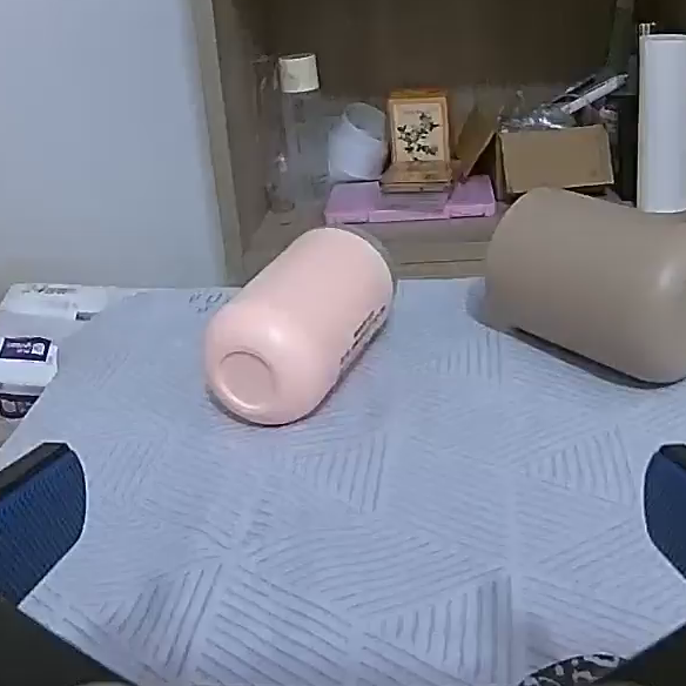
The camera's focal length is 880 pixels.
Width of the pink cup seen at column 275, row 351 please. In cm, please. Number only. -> 5.7
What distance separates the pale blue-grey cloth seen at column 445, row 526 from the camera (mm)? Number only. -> 315
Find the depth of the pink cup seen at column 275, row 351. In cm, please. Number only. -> 36.8
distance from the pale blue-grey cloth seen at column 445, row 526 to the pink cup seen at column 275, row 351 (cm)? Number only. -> 10.5
